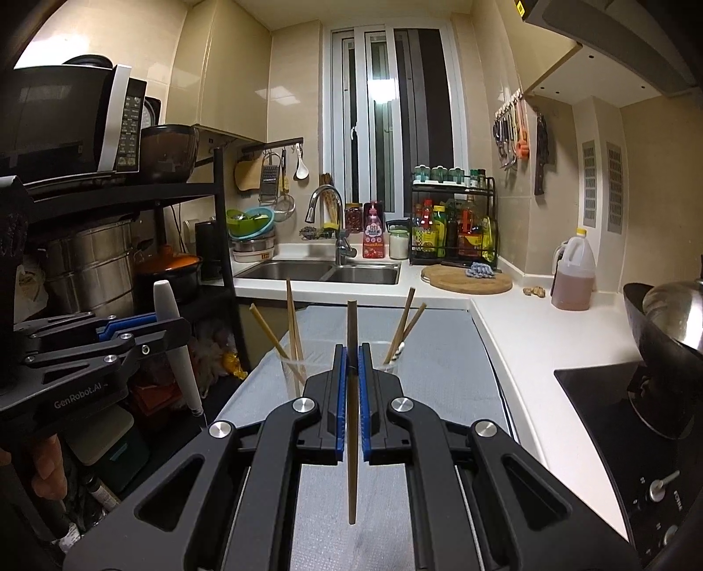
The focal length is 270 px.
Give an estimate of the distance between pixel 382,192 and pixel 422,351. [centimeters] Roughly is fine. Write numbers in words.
one hundred two centimetres
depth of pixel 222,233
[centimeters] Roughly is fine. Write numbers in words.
eighty-two centimetres
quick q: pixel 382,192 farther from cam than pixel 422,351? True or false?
true
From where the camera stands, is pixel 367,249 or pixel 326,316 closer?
pixel 326,316
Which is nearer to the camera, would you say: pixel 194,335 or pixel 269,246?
pixel 194,335
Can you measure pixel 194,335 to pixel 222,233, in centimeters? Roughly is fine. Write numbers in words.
forty-one centimetres
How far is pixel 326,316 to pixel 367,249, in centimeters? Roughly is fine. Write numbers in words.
sixty centimetres
